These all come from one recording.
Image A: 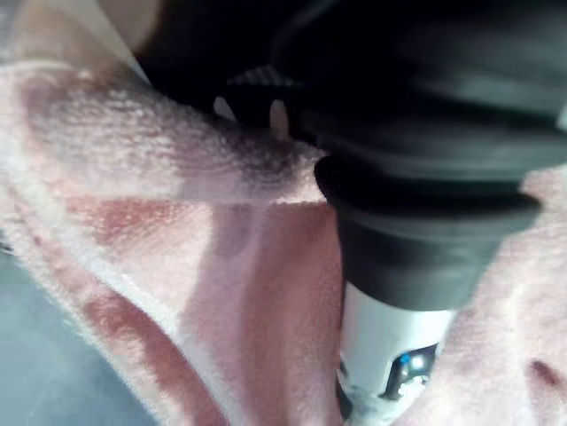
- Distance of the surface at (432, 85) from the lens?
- About 4cm.
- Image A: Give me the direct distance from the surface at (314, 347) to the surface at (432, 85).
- About 8cm.
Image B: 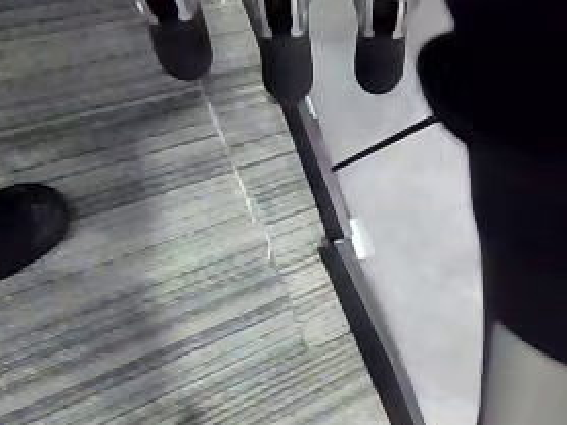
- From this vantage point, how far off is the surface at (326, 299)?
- About 68cm.
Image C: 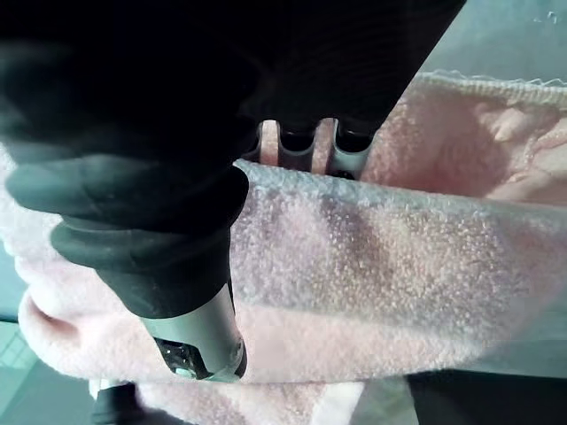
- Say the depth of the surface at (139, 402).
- About 19cm.
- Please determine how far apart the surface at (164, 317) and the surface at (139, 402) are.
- About 18cm.
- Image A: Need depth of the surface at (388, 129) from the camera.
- About 4cm.
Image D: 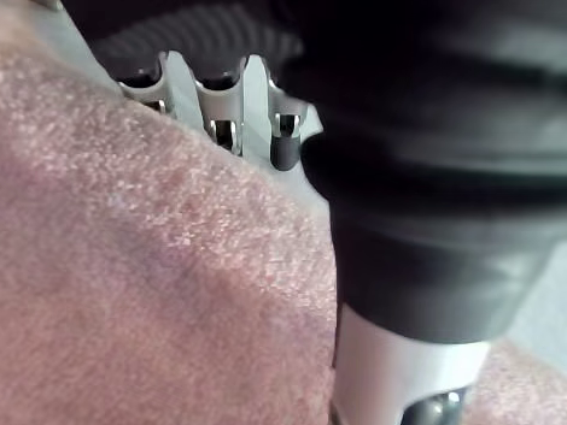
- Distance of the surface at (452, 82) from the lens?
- About 4cm.
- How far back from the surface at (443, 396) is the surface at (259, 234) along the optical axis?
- About 6cm.
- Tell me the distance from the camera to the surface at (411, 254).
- About 5cm.
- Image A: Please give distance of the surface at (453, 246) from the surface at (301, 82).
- About 5cm.
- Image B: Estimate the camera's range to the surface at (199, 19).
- About 16cm.
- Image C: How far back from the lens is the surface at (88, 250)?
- About 6cm.
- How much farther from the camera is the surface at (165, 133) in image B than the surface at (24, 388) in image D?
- 55cm.
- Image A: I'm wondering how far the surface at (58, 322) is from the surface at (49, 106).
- About 8cm.
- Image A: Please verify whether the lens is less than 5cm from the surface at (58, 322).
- No.
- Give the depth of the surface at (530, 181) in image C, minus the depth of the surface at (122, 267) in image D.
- 6cm.
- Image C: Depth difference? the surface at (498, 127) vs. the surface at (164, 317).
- About 10cm.
